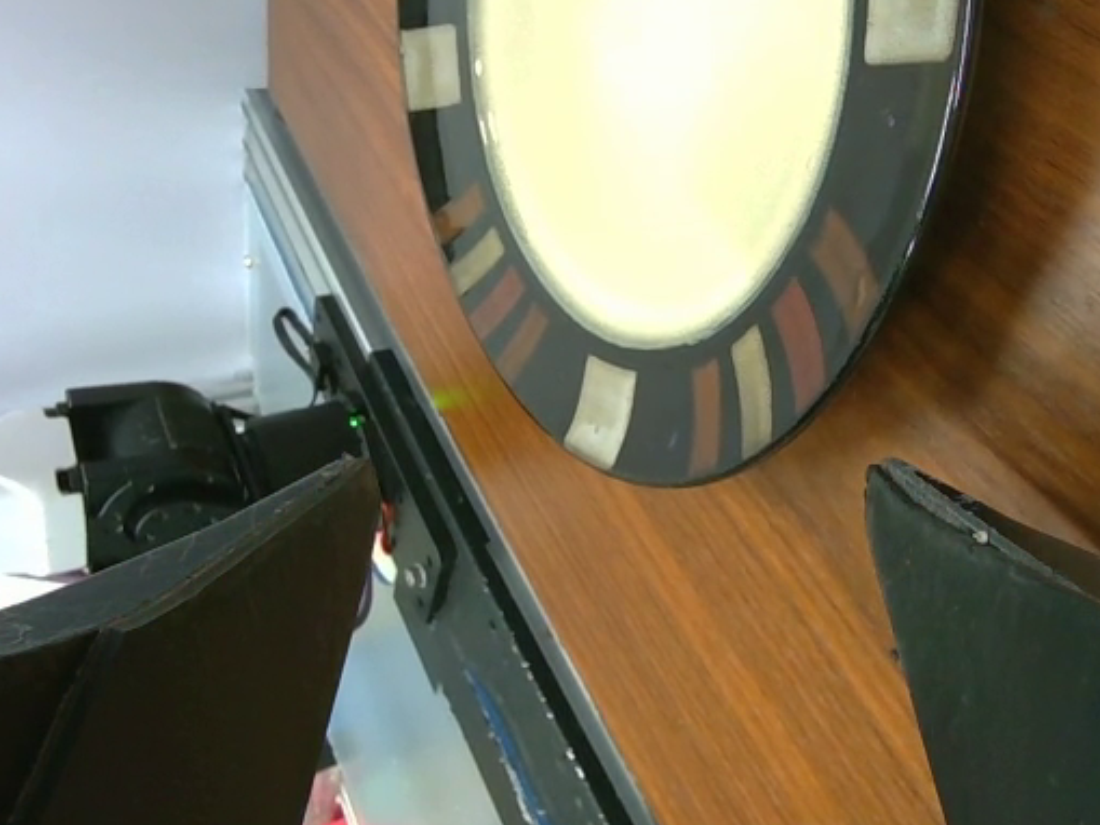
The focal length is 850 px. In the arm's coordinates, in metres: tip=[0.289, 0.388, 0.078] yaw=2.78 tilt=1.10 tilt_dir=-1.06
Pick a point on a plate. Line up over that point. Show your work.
Plate: at (686, 52)
Where the gripper would land: (781, 430)
Offset right in the picture: about -0.048 m
Offset up in the picture: about 0.075 m
Picture right, in the arm's axes = (cos(yaw), sin(yaw)) = (cos(2.78), sin(2.78)) = (-0.935, 0.354)
Picture up, in the arm's axes = (-sin(yaw), cos(yaw)) = (-0.354, -0.935)
Move = offset right * picture right + offset up * picture up = -0.048 * (-0.935, 0.354) + 0.075 * (-0.354, -0.935) = (0.018, -0.087) m
Goal = tip + move = (0.289, 0.388) + (0.018, -0.087) = (0.307, 0.301) m
Distance to move = sqrt(0.018^2 + (-0.087)^2) = 0.089 m
Already lined up (within 0.02 m)? 0.089 >= 0.02, so no
